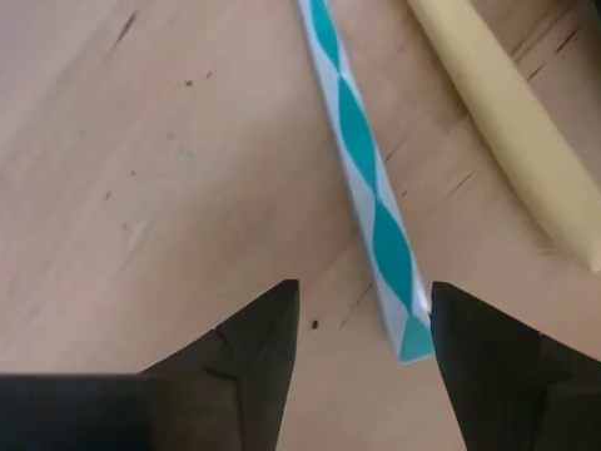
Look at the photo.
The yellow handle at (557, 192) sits 6.5 centimetres from the gripper's fingertips.
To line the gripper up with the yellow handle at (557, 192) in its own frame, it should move 5.6 centimetres to the right and 2.4 centimetres up.
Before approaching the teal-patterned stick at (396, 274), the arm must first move 0.8 centimetres to the right and 0.2 centimetres up.
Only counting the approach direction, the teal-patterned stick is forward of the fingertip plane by 1.0 centimetres.
